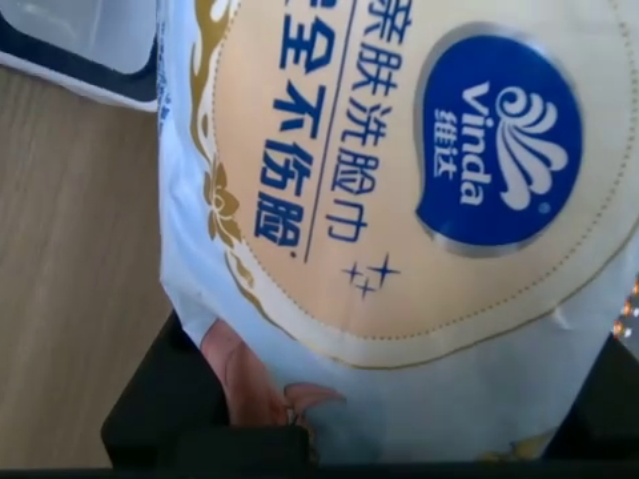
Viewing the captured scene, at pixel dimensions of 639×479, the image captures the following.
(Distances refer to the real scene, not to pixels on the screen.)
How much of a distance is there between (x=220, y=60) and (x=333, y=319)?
39 millimetres

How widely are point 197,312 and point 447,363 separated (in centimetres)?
4.2

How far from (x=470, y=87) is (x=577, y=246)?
0.083ft

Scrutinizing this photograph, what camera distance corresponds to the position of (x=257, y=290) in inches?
2.56

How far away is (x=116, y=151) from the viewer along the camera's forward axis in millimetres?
287

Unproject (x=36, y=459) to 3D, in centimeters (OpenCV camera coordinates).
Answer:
(-20.9, 16.3, 31.9)

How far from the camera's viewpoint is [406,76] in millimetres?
51

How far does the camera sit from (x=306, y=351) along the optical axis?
66 mm

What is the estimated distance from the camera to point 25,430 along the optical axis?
30.8 cm

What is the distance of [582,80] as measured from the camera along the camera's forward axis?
0.160 ft

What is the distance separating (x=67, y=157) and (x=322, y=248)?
0.264 m

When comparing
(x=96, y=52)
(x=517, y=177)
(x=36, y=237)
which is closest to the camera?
(x=517, y=177)

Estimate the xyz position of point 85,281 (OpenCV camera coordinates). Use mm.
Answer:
(-163, 29, 303)

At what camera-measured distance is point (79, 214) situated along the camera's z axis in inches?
11.16

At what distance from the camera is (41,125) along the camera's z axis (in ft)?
0.818

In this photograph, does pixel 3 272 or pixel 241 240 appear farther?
pixel 3 272

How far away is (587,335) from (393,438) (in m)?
0.033

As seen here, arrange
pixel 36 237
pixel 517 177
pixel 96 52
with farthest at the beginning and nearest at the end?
pixel 36 237
pixel 96 52
pixel 517 177

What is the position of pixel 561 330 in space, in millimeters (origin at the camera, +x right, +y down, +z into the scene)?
(34, 13, 60)

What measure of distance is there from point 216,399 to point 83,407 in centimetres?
32.7

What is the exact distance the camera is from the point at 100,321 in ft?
1.058

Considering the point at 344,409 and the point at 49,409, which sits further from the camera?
the point at 49,409

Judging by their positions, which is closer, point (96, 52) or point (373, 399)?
point (373, 399)
